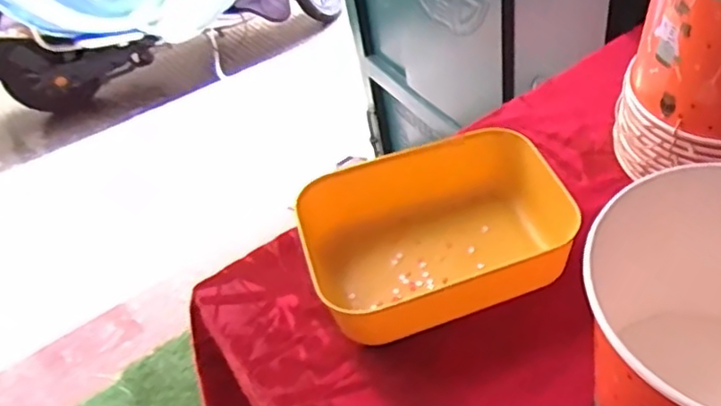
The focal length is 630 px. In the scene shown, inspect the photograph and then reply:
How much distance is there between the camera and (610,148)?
0.551 m

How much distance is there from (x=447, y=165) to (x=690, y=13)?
0.215 metres

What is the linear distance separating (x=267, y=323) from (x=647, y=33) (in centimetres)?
36.5

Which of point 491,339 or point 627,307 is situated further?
point 491,339

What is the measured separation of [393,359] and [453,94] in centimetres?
106.8

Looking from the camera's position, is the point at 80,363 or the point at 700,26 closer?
the point at 700,26

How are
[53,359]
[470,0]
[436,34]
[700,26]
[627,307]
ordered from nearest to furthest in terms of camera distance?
1. [627,307]
2. [700,26]
3. [470,0]
4. [436,34]
5. [53,359]

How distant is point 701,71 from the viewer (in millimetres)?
408

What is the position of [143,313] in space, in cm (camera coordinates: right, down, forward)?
(-50.1, 26.7, 166.3)

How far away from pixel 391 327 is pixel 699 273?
7.89 inches

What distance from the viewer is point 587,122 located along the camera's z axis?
1.893 ft

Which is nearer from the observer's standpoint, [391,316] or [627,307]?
[627,307]

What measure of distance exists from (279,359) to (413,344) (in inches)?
3.69

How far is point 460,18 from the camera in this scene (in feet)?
3.294

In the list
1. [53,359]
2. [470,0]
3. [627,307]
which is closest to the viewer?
[627,307]

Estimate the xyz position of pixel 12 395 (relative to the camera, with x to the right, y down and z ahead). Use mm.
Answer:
(-744, 428, 1589)

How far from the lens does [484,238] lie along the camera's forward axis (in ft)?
1.640

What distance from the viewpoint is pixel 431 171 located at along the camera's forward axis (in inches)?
20.10

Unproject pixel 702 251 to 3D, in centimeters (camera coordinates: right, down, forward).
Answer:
(20.1, 2.9, 33.9)

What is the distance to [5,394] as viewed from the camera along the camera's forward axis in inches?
62.29

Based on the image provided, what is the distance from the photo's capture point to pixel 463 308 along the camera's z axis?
434 millimetres

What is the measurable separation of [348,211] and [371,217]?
0.066 ft

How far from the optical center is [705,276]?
339 mm
